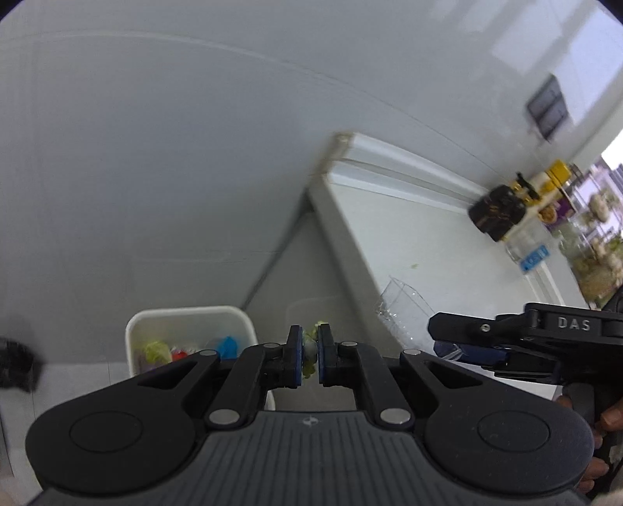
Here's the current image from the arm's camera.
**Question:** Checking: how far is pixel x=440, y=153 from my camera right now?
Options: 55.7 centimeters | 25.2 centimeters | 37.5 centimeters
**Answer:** 37.5 centimeters

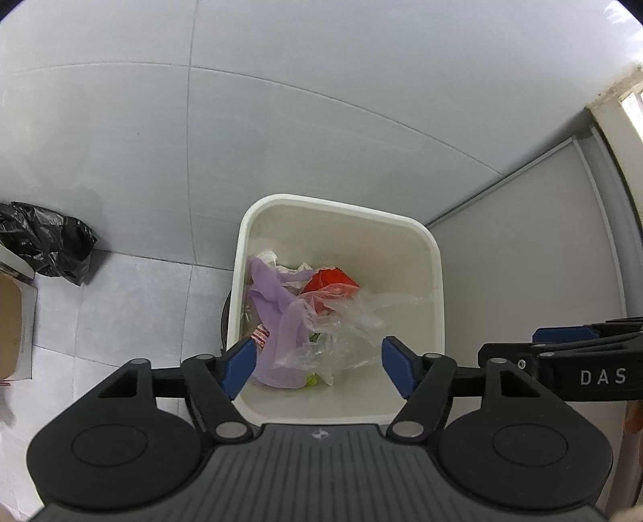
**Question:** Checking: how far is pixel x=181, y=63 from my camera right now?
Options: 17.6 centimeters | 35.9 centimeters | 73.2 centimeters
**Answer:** 17.6 centimeters

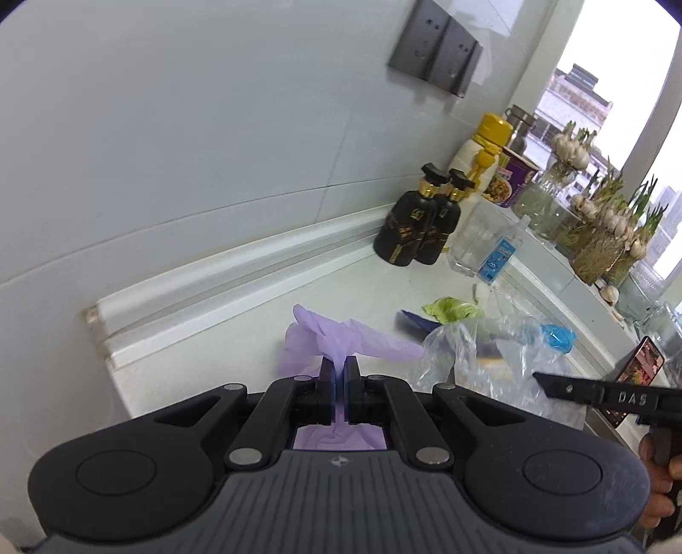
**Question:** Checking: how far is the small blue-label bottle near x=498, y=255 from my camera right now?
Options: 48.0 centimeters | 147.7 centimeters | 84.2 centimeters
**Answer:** 48.0 centimeters

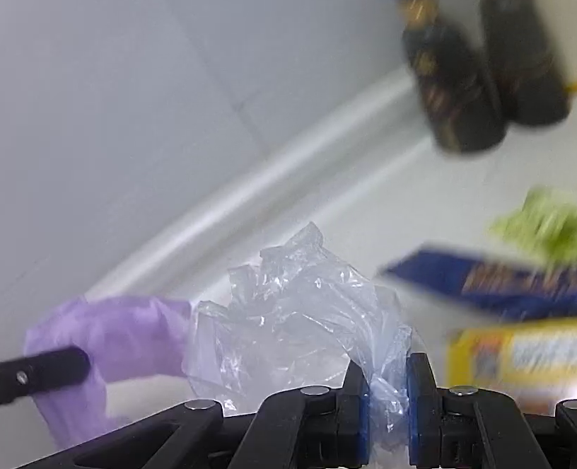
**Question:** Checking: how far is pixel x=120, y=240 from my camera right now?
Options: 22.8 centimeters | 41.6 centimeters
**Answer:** 41.6 centimeters

